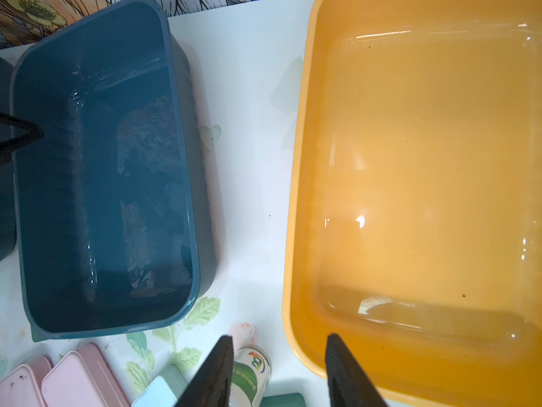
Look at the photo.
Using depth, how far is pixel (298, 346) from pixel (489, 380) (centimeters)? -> 17.1 cm
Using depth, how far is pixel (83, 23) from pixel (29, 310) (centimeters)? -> 33.8 cm
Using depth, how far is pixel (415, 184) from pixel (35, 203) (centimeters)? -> 47.0 cm
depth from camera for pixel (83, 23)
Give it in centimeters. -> 30.5 cm
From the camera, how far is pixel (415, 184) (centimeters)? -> 24.0 cm
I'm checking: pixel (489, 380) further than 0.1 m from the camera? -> yes
